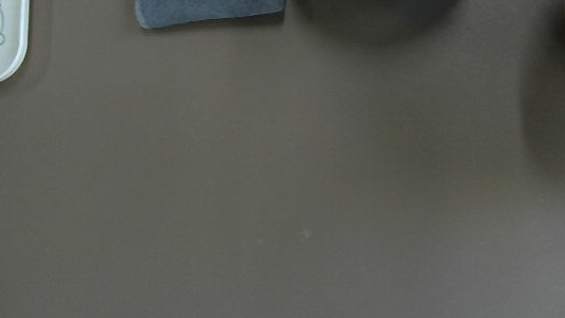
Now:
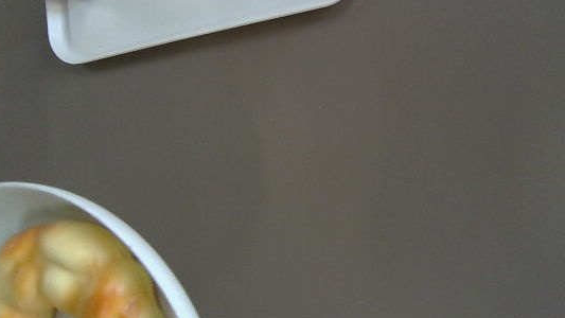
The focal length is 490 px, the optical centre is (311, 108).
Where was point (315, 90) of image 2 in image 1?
out of view
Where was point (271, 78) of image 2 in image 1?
out of view
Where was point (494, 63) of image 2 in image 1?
[107, 151]
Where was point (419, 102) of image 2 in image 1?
[50, 175]
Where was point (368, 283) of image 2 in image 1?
out of view
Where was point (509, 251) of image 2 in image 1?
[92, 309]
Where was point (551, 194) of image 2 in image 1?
[128, 265]
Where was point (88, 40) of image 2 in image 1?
out of view
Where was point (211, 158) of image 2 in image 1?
out of view
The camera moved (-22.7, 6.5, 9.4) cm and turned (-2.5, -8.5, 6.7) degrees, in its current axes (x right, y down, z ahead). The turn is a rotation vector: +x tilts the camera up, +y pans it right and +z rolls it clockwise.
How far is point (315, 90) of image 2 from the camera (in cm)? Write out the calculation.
In image 1: out of view, so can't triangulate
Depth ≈ 37.9 cm
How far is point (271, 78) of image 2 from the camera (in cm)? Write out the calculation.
In image 1: out of view, so can't triangulate
Depth ≈ 39.2 cm
